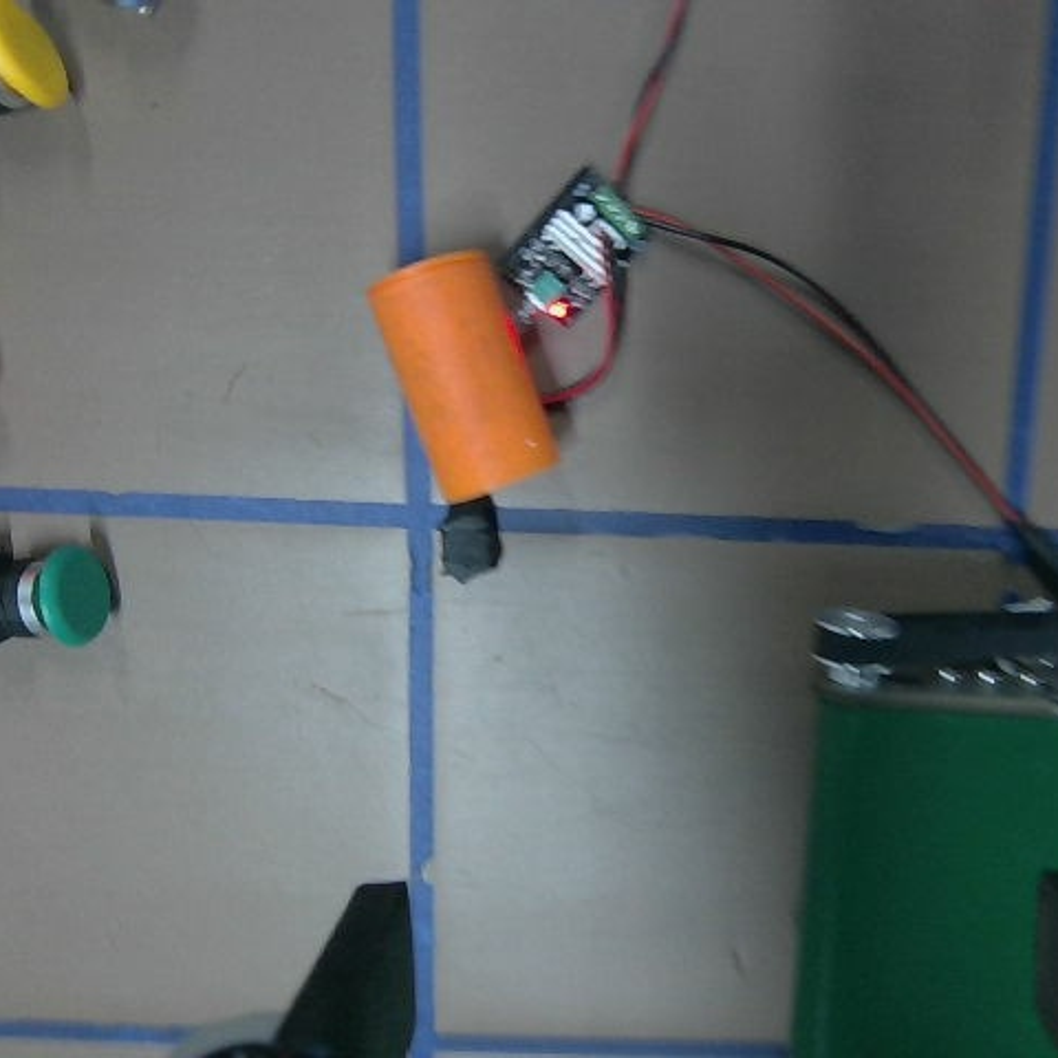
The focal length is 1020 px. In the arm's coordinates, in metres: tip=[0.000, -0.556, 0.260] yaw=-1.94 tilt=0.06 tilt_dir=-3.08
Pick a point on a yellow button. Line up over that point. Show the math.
Yellow button: at (16, 45)
Where the gripper would land: (654, 566)
Offset right in the picture: about -0.216 m
Offset up in the picture: about 0.194 m
Picture right, in the arm's axes = (cos(yaw), sin(yaw)) = (cos(-1.94), sin(-1.94)) = (-0.361, -0.933)
Picture up, in the arm's axes = (-sin(yaw), cos(yaw)) = (0.933, -0.361)
Move = offset right * picture right + offset up * picture up = -0.216 * (-0.361, -0.933) + 0.194 * (0.933, -0.361) = (0.259, 0.131) m
Target = tip + move = (0.000, -0.556) + (0.259, 0.131) = (0.259, -0.425) m
Distance to move = sqrt(0.259^2 + 0.131^2) = 0.290 m
Lined up to begin with (within 0.02 m)? 0.290 >= 0.02, so no
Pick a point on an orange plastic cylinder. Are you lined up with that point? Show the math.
Orange plastic cylinder: at (441, 318)
Where the gripper would land: (654, 566)
Offset right in the picture: about -0.074 m
Offset up in the picture: about 0.099 m
Picture right, in the arm's axes = (cos(yaw), sin(yaw)) = (cos(-1.94), sin(-1.94)) = (-0.361, -0.933)
Picture up, in the arm's axes = (-sin(yaw), cos(yaw)) = (0.933, -0.361)
Move = offset right * picture right + offset up * picture up = -0.074 * (-0.361, -0.933) + 0.099 * (0.933, -0.361) = (0.119, 0.033) m
Target = tip + move = (0.000, -0.556) + (0.119, 0.033) = (0.119, -0.523) m
Distance to move = sqrt(0.119^2 + 0.033^2) = 0.123 m
Lined up (within 0.02 m)? 0.123 >= 0.02, so no
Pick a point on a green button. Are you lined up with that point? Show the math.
Green button: at (73, 585)
Where the gripper would land: (654, 566)
Offset right in the picture: about -0.223 m
Offset up in the picture: about 0.003 m
Picture right, in the arm's axes = (cos(yaw), sin(yaw)) = (cos(-1.94), sin(-1.94)) = (-0.361, -0.933)
Picture up, in the arm's axes = (-sin(yaw), cos(yaw)) = (0.933, -0.361)
Move = offset right * picture right + offset up * picture up = -0.223 * (-0.361, -0.933) + 0.003 * (0.933, -0.361) = (0.083, 0.207) m
Target = tip + move = (0.000, -0.556) + (0.083, 0.207) = (0.083, -0.349) m
Distance to move = sqrt(0.083^2 + 0.207^2) = 0.223 m
Lined up (within 0.02 m)? 0.223 >= 0.02, so no
